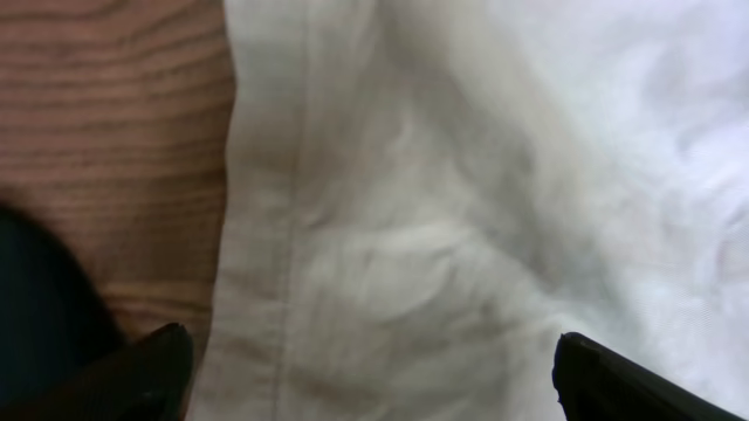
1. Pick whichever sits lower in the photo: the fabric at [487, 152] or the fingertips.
the fingertips
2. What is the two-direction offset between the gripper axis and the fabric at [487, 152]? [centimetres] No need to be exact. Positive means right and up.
[4, 3]
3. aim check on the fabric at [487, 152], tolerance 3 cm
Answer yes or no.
no
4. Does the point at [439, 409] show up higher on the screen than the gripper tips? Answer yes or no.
no
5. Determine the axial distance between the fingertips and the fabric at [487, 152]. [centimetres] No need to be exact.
7
